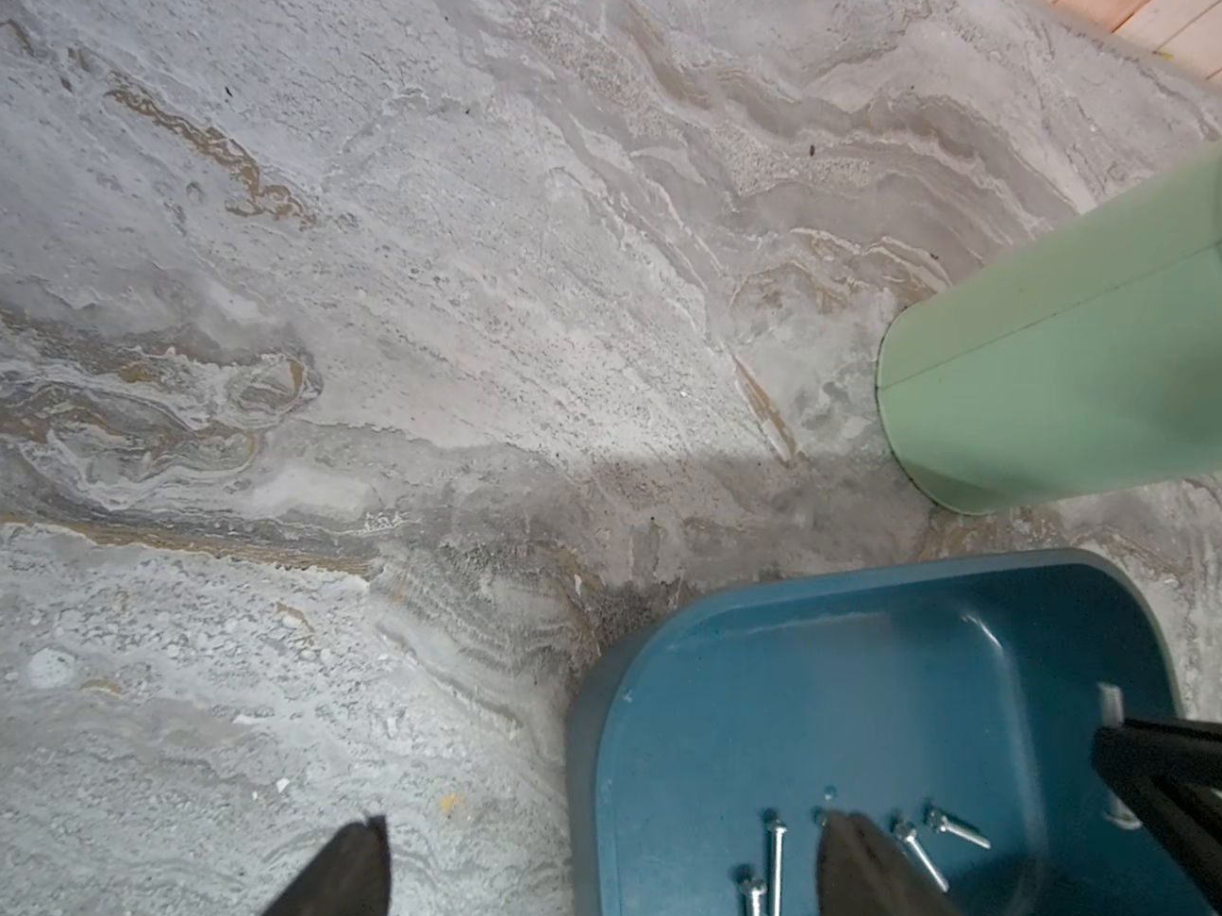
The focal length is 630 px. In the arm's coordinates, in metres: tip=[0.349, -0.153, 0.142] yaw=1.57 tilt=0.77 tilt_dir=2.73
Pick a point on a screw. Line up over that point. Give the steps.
Screw: at (748, 885)
Going straight down, the gripper lands at: (466, 726)
Offset right in the picture ≈ 0.103 m
Offset up in the picture ≈ -0.056 m
Picture right, in the arm's axes = (cos(yaw), sin(yaw)) = (cos(1.57), sin(1.57)) = (0.001, 1.000)
Picture up, in the arm's axes = (-sin(yaw), cos(yaw)) = (-1.000, 0.001)
Move = offset right × picture right + offset up × picture up = 0.103 × (0.001, 1.000) + (-0.056) × (-1.000, 0.001) = (0.056, 0.103) m
New position = tip + move = (0.349, -0.153) + (0.056, 0.103) = (0.405, -0.050) m
Distance to move = √(0.056² + 0.103²) = 0.117 m
Lined up already (within 0.02 m)? 0.117 ≥ 0.02, so no
